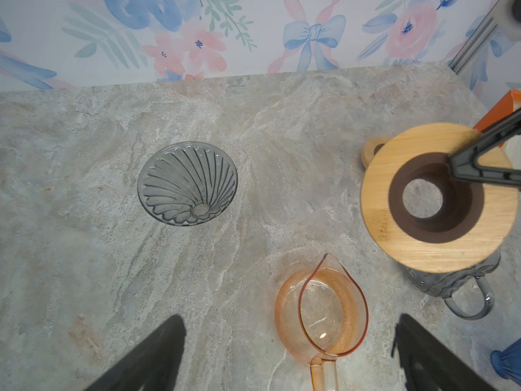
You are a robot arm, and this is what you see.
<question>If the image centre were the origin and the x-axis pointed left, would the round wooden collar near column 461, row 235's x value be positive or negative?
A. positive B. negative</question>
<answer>B. negative</answer>
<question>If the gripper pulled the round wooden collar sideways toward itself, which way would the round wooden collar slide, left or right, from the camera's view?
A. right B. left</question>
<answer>B. left</answer>
